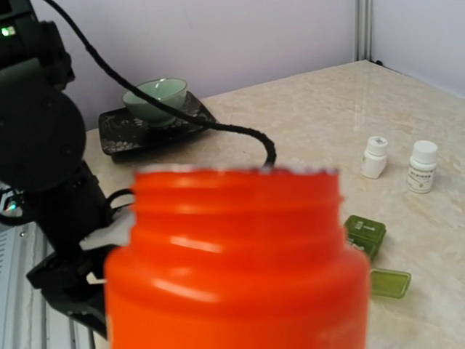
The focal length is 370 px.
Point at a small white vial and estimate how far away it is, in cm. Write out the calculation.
Location: (423, 163)
Opposite edges: (409, 165), (435, 168)
Span in pixels = √((435 - 409)² + (168 - 165)²) = 26 px
True span ≈ 3.1 cm
Distance = focal length · true span / span in pixels = 370 · 3.1 / 26 = 44.1 cm
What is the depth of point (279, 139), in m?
0.587
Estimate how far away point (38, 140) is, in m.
0.177
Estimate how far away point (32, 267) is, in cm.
39.8
